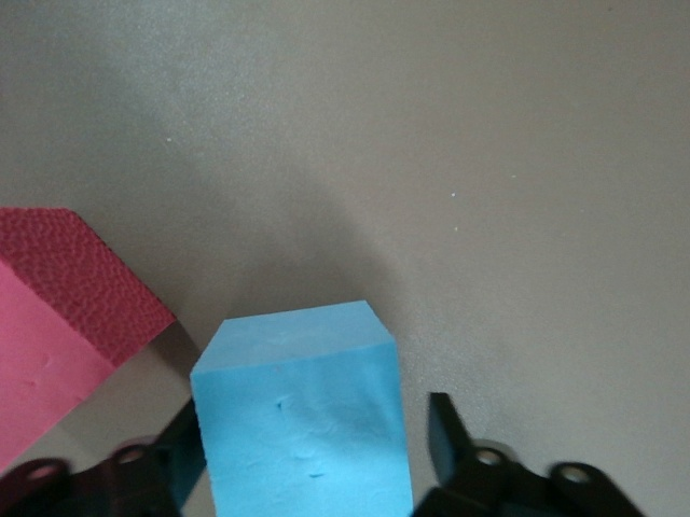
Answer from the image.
**Question:** Looking at a see-through print of this image from the printed side, is the pink block at pixel (x=78, y=312) to the right or left of the light blue block at pixel (x=295, y=388)?
**Answer:** left

**Question:** Suppose the pink block at pixel (x=78, y=312) and the light blue block at pixel (x=295, y=388) trade spots. Would the pink block at pixel (x=78, y=312) then be the one farther right in the image?
**Answer:** yes

